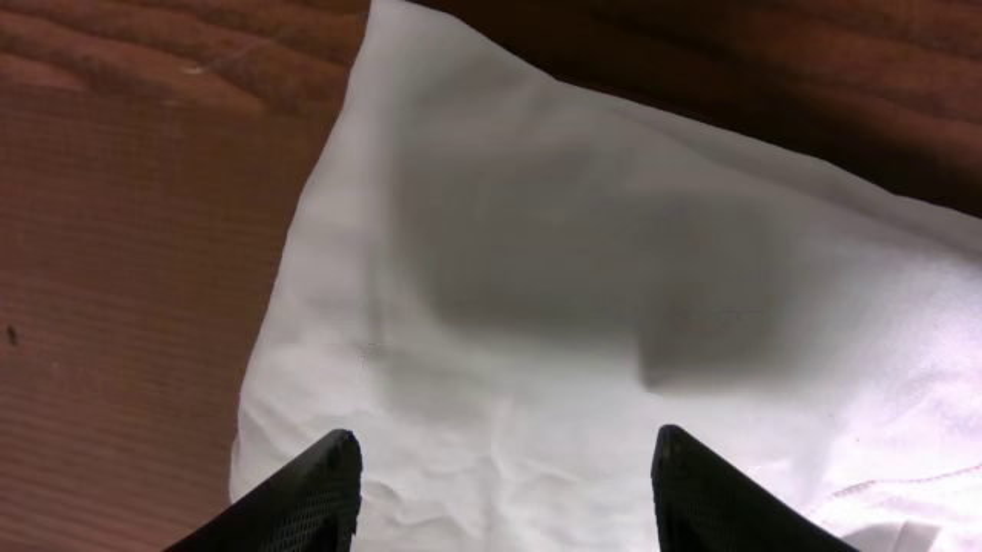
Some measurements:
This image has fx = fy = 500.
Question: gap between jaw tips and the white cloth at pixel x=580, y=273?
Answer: Approximately 59 millimetres

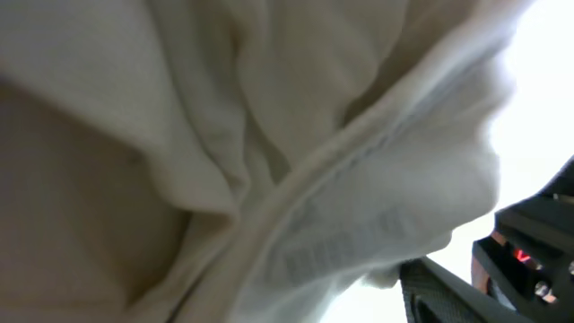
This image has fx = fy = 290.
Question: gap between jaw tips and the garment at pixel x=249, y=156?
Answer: Approximately 41 millimetres

